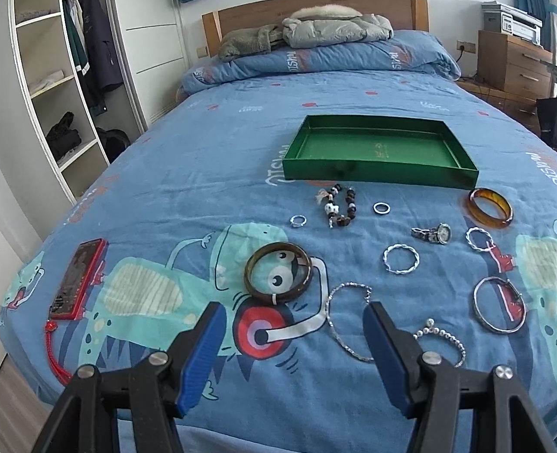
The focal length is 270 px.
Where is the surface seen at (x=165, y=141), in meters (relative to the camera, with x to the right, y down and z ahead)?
(-0.335, -0.250, 0.706)

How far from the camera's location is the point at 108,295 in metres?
0.303

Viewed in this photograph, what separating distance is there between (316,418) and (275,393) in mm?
41

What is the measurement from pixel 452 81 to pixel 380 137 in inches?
46.84

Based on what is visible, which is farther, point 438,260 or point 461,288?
point 438,260

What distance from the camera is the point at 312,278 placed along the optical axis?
10.65 inches

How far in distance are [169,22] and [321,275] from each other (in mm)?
2056

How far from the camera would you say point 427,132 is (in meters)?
0.474

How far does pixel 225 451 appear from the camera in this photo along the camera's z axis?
157 mm

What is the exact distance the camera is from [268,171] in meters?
0.432

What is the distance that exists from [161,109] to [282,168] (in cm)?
144.5

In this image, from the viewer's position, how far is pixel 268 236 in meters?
0.322

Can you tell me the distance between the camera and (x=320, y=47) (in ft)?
3.748

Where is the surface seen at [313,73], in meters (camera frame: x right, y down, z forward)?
(0.164, -0.770, 1.177)

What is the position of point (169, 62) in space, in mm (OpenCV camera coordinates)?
(-770, -1128, 1472)

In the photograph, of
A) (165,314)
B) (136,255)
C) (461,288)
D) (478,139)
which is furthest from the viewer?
(478,139)

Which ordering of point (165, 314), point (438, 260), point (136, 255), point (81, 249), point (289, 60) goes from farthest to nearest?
point (289, 60), point (81, 249), point (136, 255), point (165, 314), point (438, 260)

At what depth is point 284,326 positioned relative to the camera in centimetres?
23.8

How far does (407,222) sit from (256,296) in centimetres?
19.8

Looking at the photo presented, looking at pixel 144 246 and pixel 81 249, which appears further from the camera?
pixel 81 249

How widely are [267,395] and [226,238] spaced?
0.199 metres

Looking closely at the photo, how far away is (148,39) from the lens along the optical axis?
1212mm

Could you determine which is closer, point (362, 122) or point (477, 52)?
point (362, 122)
